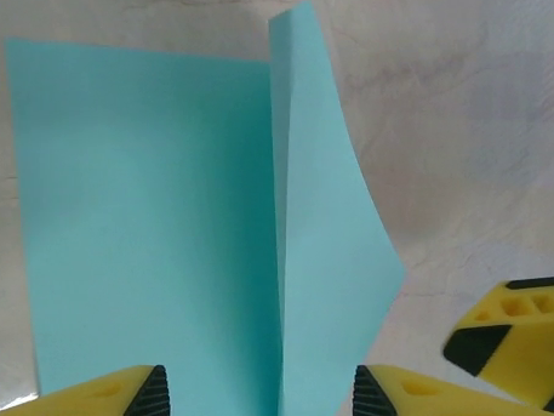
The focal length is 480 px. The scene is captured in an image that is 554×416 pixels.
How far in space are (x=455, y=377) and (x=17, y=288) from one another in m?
0.332

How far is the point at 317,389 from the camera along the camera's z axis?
168mm

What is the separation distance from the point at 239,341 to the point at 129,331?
0.050 meters

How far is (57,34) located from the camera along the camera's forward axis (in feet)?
0.373

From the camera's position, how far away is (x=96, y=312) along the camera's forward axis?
0.133m

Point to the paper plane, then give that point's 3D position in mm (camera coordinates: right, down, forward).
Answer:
[154, 220], at (-37, 4, 143)

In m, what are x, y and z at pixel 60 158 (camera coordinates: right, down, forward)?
(-0.055, -0.013, 0.119)

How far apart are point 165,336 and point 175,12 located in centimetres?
10.0

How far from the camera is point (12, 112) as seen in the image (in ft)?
0.357

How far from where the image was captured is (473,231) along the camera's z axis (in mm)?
339

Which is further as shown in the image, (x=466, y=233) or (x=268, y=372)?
(x=466, y=233)

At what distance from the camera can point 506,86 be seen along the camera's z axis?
1.113 ft

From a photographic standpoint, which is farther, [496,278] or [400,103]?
[496,278]

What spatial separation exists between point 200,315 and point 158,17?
0.096 metres

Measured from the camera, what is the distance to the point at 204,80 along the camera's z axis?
0.148 meters

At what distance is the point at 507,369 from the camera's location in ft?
0.638

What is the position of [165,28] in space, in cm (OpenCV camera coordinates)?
(-3.2, -5.2, 13.5)

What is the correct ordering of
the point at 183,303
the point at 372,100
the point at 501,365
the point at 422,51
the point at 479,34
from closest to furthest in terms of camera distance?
the point at 183,303 → the point at 501,365 → the point at 372,100 → the point at 422,51 → the point at 479,34
